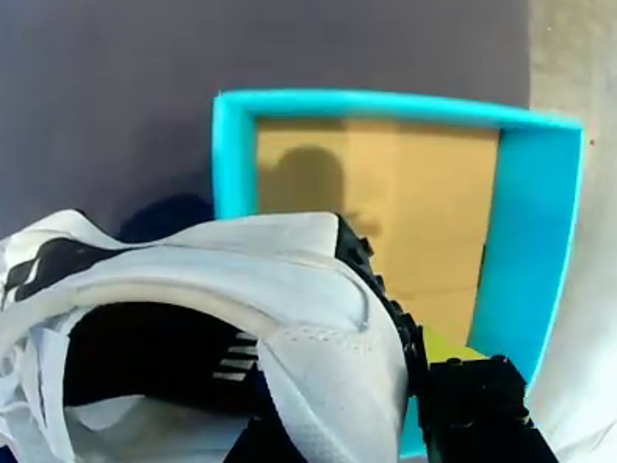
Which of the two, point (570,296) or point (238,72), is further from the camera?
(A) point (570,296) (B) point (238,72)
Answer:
(A) point (570,296)
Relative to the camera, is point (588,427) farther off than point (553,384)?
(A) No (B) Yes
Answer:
(B) Yes
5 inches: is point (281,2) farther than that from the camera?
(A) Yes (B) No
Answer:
(A) Yes
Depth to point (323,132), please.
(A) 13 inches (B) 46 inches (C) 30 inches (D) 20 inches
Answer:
(A) 13 inches
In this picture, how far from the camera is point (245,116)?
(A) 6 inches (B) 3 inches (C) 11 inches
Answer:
(C) 11 inches
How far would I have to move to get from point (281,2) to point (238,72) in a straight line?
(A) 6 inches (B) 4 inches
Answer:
(B) 4 inches
